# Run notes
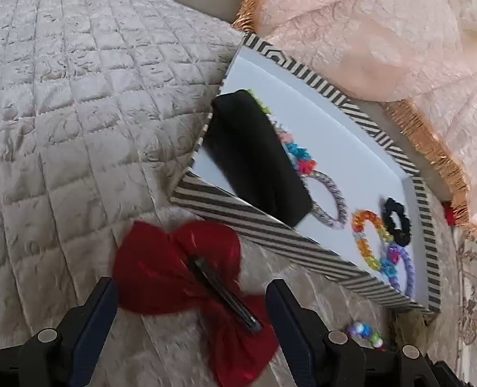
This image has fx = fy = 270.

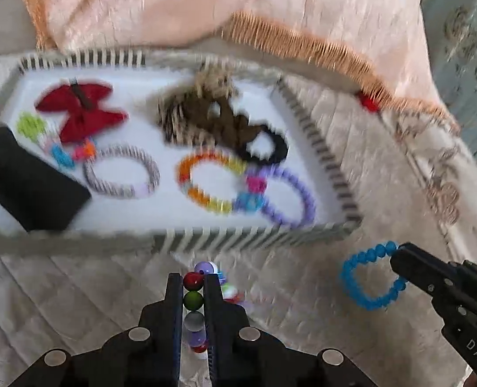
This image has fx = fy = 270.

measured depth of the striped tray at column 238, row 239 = 18.6 cm
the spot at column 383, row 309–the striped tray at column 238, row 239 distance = 17.7 cm
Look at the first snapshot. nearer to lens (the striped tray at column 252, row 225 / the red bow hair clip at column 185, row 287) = The red bow hair clip
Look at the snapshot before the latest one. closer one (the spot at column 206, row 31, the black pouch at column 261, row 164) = The black pouch at column 261, row 164
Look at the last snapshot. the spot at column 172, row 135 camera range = 24.3 cm
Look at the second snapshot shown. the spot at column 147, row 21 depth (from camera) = 31.5 cm
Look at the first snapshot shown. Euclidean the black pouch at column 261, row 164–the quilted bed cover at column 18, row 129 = 17.0 cm
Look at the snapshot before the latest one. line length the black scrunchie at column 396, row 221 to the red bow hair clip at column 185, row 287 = 30.7 cm
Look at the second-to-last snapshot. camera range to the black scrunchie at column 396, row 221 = 31.9 cm
